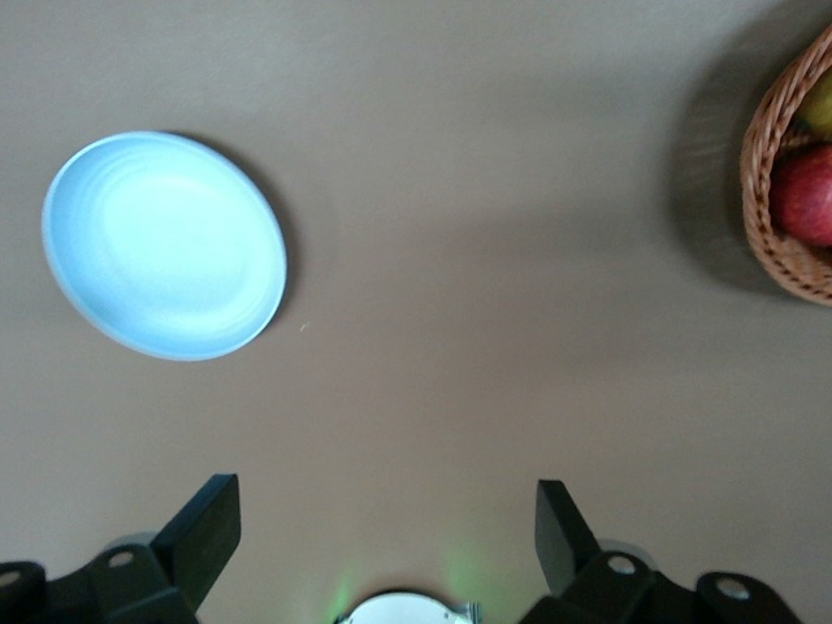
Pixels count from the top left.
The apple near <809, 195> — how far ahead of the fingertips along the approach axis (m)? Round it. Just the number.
0.21
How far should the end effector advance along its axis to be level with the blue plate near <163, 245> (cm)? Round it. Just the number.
28
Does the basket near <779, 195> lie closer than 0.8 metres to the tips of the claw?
Yes
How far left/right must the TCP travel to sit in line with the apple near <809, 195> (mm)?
right: 289
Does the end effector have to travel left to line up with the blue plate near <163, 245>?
Yes
